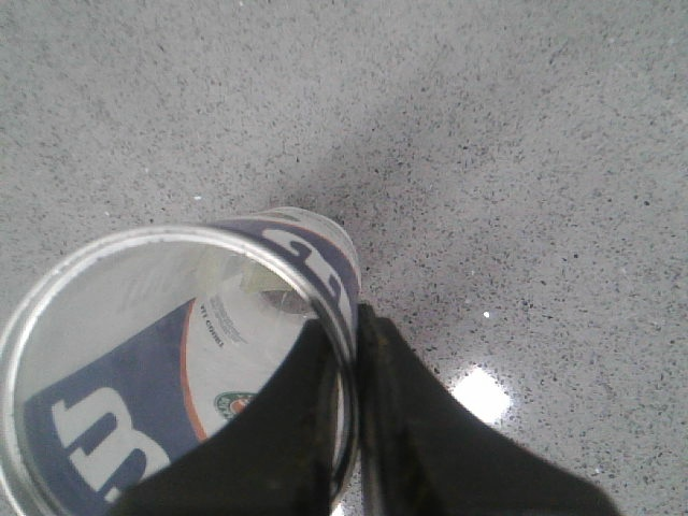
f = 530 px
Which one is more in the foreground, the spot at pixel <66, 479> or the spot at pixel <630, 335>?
The spot at pixel <66, 479>.
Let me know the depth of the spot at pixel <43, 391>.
13.9 centimetres.
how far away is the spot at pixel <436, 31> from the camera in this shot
37.1 centimetres.
